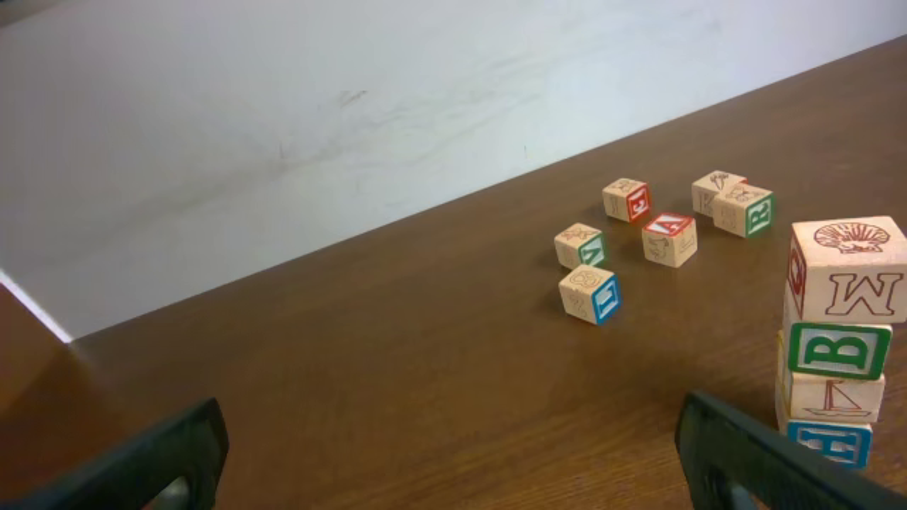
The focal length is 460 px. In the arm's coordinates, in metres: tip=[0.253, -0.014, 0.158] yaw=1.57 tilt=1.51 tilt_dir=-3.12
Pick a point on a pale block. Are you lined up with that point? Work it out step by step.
Pale block: pixel (848, 252)
Going straight down, the gripper lands: below the picture
Offset right in the picture ≈ 0.137 m
Offset up in the picture ≈ 0.082 m
Picture right, in the arm's axes = (cos(yaw), sin(yaw)) = (cos(1.57), sin(1.57)) = (0.001, 1.000)
Picture up, in the arm's axes = (-sin(yaw), cos(yaw)) = (-1.000, 0.001)
Move = offset right × picture right + offset up × picture up = 0.137 × (0.001, 1.000) + 0.082 × (-1.000, 0.001) = (-0.082, 0.137) m
Goal = tip + move = (0.253, -0.014) + (-0.082, 0.137) = (0.171, 0.123) m
Distance to move = √((-0.082)² + 0.137²) = 0.160 m
Lined up (within 0.02 m)? 0.160 ≥ 0.02, so no
